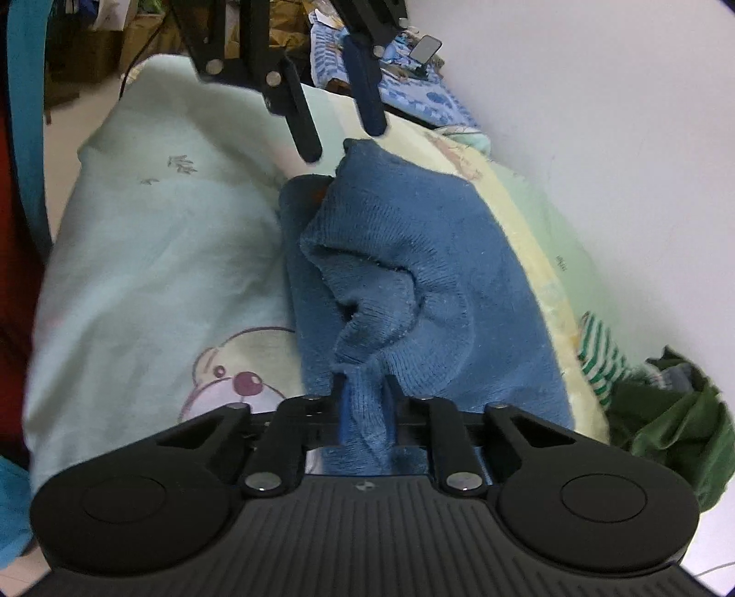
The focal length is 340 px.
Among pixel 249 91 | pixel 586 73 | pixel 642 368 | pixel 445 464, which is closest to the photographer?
pixel 445 464

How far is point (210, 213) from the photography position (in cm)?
22.3

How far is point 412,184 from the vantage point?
0.21m

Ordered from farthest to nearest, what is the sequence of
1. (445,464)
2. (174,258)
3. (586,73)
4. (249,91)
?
(586,73), (249,91), (174,258), (445,464)

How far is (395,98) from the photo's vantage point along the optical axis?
0.58 metres

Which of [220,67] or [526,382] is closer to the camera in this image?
[220,67]

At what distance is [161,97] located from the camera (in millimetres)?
256

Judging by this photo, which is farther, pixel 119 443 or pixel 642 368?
pixel 642 368

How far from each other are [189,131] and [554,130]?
2.449ft

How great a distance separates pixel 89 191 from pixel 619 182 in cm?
80.3

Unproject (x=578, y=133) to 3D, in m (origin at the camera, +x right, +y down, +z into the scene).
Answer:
(0.471, -0.361, 0.583)

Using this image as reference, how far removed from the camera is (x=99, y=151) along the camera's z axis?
193mm

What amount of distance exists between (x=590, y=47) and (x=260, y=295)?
0.88m

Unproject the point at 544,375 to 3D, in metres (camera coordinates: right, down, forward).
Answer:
(0.117, 0.052, 0.198)

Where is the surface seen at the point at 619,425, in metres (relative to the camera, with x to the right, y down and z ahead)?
(0.316, 0.160, 0.315)

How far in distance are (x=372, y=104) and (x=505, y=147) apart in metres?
0.75

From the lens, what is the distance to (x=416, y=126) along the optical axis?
0.49m

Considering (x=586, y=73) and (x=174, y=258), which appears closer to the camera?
(x=174, y=258)

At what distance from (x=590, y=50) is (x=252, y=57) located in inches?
32.81

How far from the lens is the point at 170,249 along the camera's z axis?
19.4 centimetres

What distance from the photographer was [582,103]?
0.56 m

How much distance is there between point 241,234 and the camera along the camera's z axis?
0.23m

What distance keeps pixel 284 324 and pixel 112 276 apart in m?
0.12
